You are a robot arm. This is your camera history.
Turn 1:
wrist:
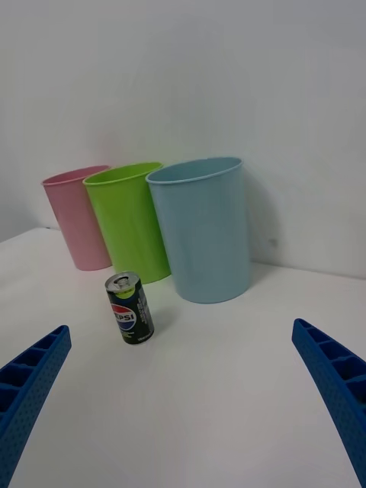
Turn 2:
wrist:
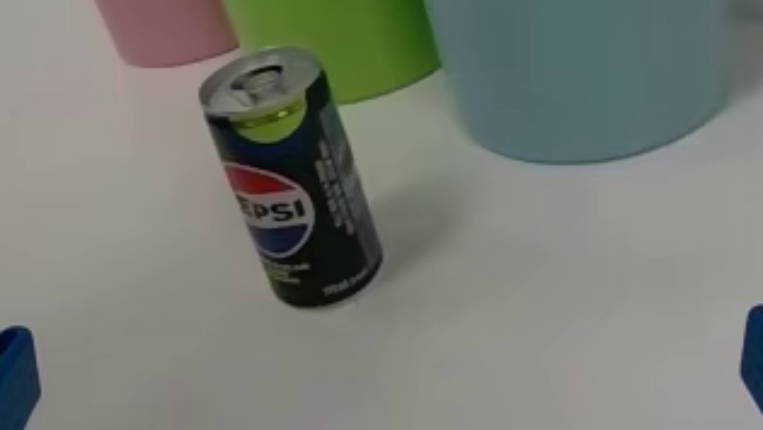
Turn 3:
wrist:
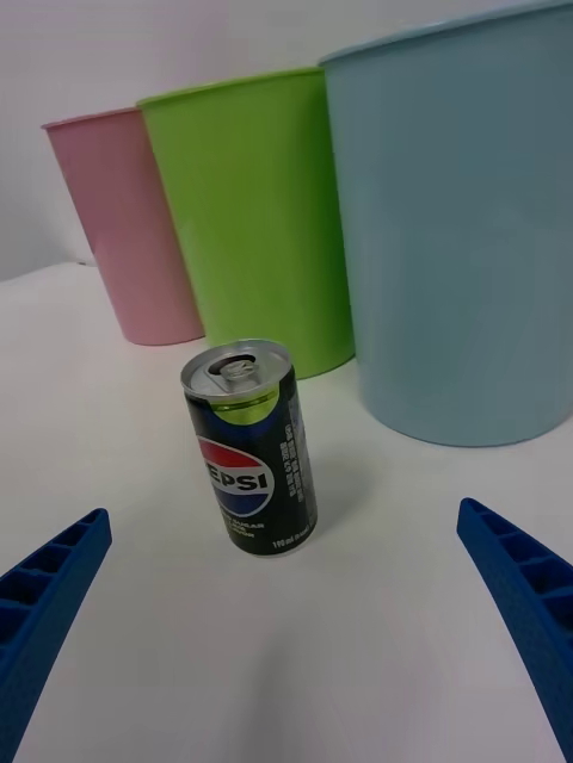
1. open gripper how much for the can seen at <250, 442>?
5.0 centimeters
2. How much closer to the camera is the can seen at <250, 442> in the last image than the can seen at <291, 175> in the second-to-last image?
17.3 centimeters
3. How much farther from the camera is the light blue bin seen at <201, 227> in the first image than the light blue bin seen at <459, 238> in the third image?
23.2 centimeters
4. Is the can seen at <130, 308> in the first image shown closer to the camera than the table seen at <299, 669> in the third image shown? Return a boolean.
False
